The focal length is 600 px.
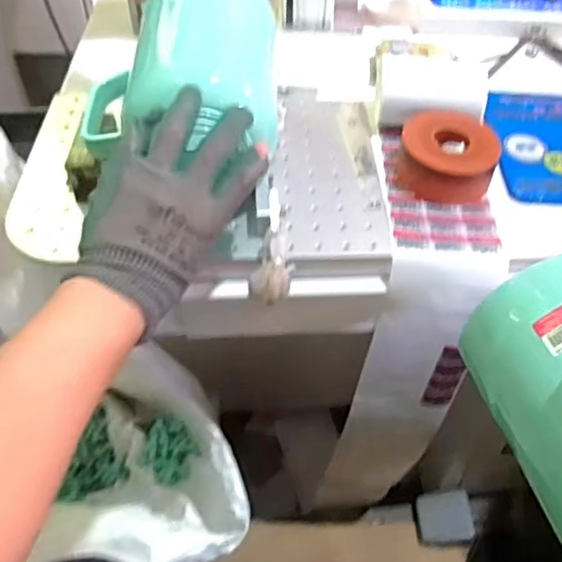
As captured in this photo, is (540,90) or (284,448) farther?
(284,448)

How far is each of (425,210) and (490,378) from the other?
0.224 meters

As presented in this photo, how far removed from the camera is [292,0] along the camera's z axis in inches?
30.03

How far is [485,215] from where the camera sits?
57.5 centimetres

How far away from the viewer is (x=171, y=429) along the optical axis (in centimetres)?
95.1

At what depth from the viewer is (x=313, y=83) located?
2.353 ft

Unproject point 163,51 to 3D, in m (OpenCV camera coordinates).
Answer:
(-0.097, -0.192, 0.503)

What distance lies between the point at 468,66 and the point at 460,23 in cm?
17.6

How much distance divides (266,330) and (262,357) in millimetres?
683

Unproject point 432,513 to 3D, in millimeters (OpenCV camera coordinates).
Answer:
(237, 360, 947)

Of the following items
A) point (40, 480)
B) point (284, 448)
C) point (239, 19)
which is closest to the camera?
point (40, 480)

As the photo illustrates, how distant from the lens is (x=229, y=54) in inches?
19.82

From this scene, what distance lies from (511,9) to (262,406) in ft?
2.800

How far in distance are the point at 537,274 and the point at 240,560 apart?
692mm

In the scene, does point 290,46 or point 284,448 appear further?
point 284,448

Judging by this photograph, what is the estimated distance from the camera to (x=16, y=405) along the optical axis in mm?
318

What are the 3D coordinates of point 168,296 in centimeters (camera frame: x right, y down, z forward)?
(-7.5, 0.9, 42.6)

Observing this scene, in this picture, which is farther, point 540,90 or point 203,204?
point 540,90

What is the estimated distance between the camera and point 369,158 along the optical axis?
2.021 feet

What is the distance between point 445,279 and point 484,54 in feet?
1.405

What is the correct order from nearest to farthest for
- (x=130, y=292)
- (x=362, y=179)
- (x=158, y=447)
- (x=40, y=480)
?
1. (x=40, y=480)
2. (x=130, y=292)
3. (x=362, y=179)
4. (x=158, y=447)

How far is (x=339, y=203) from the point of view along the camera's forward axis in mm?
576

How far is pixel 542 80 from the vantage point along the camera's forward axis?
0.741 meters
